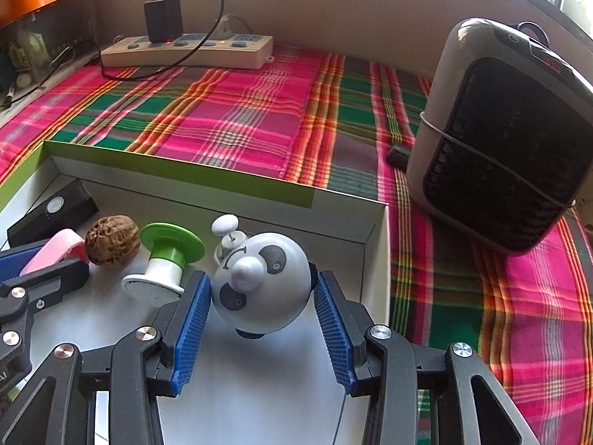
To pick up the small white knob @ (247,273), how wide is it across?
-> 0.013m
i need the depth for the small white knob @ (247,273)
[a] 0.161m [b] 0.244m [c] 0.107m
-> [c] 0.107m
